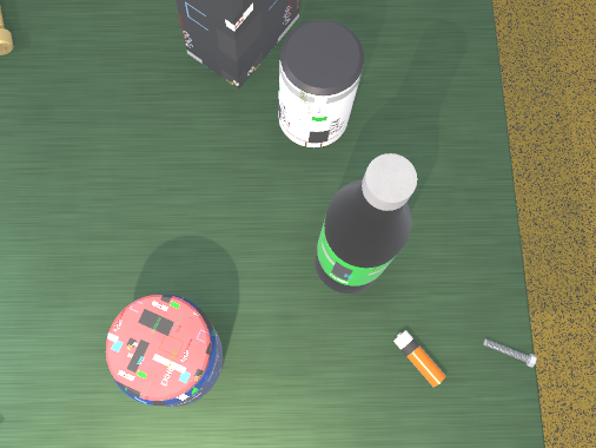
depth reading for the battery located at x=419, y=358: 60.6 cm
the bolt located at x=511, y=353 depth from viewpoint: 61.8 cm
the spot at pixel x=150, y=423 camera depth: 59.7 cm
range to the spot at pixel x=286, y=0: 63.7 cm
distance camera to the spot at pixel x=226, y=61: 63.8 cm
camera-to-spot at pixel x=282, y=123 distance: 65.0 cm
the spot at pixel x=61, y=137 distance from viewpoint: 65.7 cm
